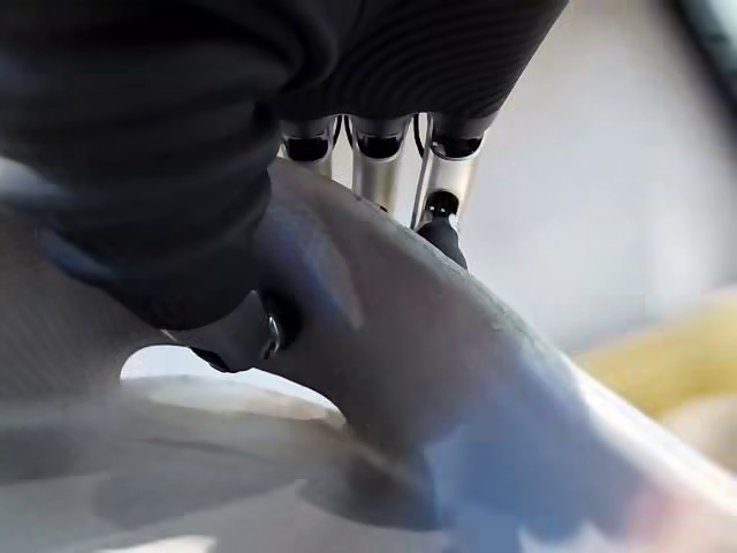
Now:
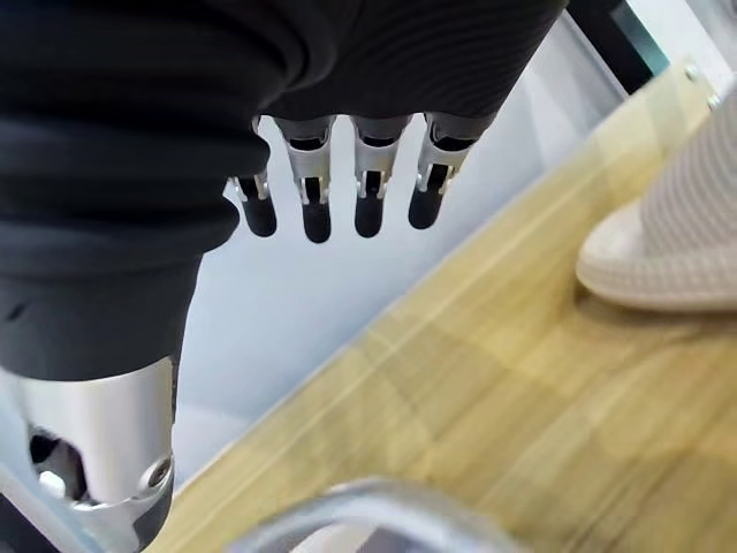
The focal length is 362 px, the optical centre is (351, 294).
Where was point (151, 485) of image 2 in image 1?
moved
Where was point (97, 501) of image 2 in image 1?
moved
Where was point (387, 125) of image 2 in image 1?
on the gripper
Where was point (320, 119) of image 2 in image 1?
on the gripper
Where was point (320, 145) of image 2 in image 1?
on the gripper
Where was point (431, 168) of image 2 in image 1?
on the gripper
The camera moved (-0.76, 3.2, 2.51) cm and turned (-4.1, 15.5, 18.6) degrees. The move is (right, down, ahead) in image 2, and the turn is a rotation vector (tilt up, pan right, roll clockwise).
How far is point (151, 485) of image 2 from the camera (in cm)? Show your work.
Same point in image 1: it moved, so can't triangulate
Estimated depth ≈ 8.5 cm
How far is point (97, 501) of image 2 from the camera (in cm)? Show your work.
Same point in image 1: it moved, so can't triangulate
Estimated depth ≈ 7.8 cm
